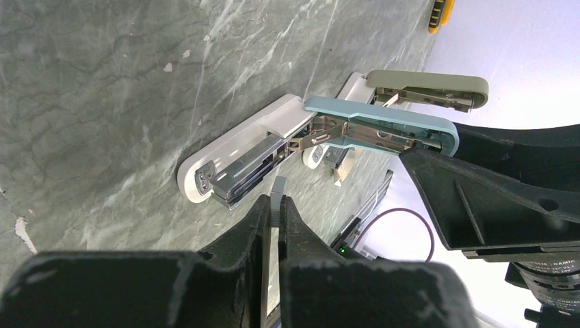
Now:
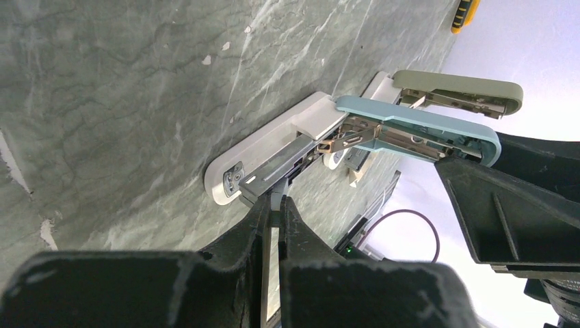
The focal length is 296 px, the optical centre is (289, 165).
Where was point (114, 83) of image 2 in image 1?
[78, 91]
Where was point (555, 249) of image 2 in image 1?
[516, 232]
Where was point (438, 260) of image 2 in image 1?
[434, 257]
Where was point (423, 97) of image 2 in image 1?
[396, 95]
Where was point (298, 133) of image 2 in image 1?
[268, 133]
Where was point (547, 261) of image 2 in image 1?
[510, 244]
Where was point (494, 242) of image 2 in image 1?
[462, 229]
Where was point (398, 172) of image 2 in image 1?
[390, 171]
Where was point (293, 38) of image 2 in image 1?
[255, 44]
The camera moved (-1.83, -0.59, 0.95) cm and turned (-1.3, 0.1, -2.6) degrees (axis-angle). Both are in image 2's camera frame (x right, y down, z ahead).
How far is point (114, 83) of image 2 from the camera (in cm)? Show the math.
In image 1: (78, 91)
Lens distortion: small
Without the rotation = (78, 91) rotated by (1.3, -0.1, 2.6) degrees = (80, 74)
Shift in x = 80 - 114 = -34 px
Pixels from centre = 80 - 289 = -209 px
Depth = (focal length * move right - pixels from centre * move ahead) / shift = (296 * (-1.83) - (-209) * 0.95) / (-34) = (-541.68 - (-198.55)) / (-34) = -343.13 / (-34) = 10.1 cm
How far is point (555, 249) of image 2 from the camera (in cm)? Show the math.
In image 1: (516, 232)
Lens distortion: small
Without the rotation = (516, 232) rotated by (1.3, -0.1, 2.6) degrees = (511, 235)
Shift in x = 511 - 555 = -44 px
Pixels from centre = 511 - 289 = 222 px
Depth = (focal length * move right - pixels from centre * move ahead) / shift = (296 * (-1.83) - 222 * 0.95) / (-44) = (-541.68 - 210.9) / (-44) = -752.58 / (-44) = 17.1 cm
